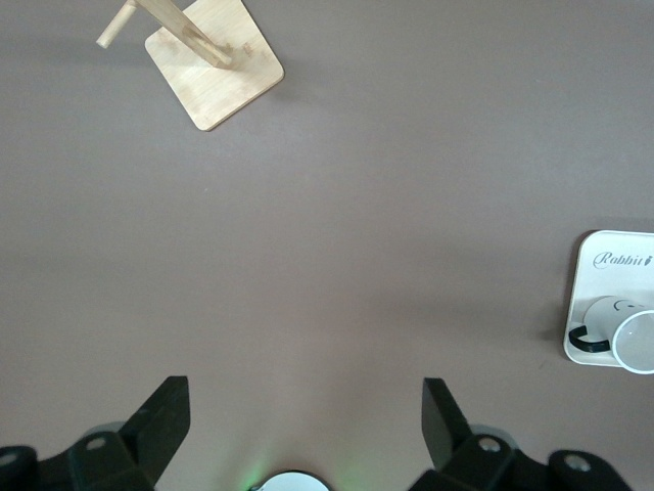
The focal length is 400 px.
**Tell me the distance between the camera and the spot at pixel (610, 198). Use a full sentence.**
As far as I can tell, the spot at pixel (610, 198) is 0.607 m from the camera.

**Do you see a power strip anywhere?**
No

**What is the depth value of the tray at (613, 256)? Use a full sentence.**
The distance between the lens and the tray at (613, 256) is 0.620 m.

